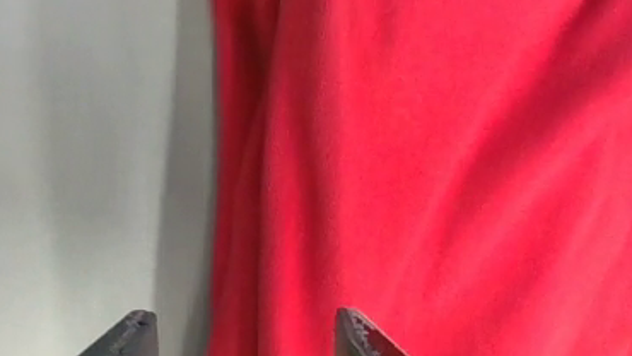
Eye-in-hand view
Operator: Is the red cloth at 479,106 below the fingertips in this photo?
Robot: No.
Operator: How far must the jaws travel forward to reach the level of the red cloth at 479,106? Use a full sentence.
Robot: Along the gripper's pointing direction, the red cloth at 479,106 lies ahead of the fingertips by 0.080 metres.
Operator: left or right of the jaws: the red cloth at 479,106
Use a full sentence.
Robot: To center on the red cloth at 479,106, the arm must translate right.
